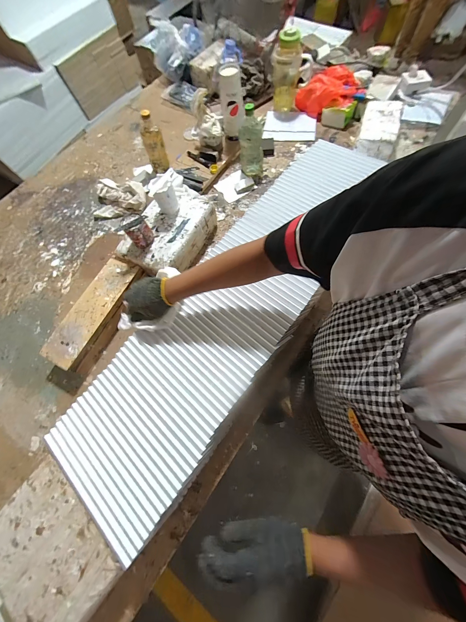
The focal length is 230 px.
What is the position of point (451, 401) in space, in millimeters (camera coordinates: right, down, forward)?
(174, 73, 185)

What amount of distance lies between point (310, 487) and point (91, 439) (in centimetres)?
111.7

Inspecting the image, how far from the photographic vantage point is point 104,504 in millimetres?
445

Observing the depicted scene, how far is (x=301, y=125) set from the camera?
947mm

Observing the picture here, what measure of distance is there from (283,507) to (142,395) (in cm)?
103.1

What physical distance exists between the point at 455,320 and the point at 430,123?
46.70 inches

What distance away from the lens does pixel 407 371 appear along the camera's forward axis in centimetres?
22.0

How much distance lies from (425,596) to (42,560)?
1.990 ft

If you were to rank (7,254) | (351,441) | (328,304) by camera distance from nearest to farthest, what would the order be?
1. (351,441)
2. (328,304)
3. (7,254)

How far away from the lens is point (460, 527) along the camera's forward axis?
0.207 m

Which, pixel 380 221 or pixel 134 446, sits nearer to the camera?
pixel 380 221

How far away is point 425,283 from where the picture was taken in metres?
0.205

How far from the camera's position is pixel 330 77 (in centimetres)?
92.8

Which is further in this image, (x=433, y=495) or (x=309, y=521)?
(x=309, y=521)

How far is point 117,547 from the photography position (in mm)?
409

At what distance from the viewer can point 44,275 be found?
78.3 centimetres

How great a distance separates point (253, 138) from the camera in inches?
30.69

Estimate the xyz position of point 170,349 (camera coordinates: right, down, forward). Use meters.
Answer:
(-0.145, 0.089, 0.541)

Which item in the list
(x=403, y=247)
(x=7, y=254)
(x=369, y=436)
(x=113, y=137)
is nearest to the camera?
(x=403, y=247)

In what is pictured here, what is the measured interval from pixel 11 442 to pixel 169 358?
480 millimetres

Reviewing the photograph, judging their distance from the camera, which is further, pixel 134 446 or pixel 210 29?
pixel 210 29

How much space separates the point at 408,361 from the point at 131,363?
0.523 metres

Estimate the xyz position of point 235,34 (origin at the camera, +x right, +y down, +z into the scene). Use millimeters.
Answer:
(12, -1366, 1147)
